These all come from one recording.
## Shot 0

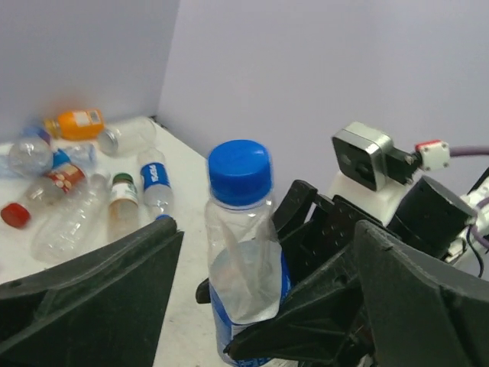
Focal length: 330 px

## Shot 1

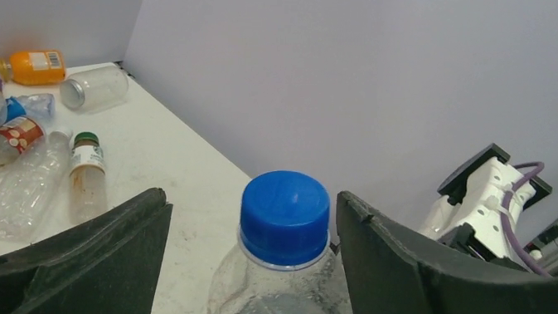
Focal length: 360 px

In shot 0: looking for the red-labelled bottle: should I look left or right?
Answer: left
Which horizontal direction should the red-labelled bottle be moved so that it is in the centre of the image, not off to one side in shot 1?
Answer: right
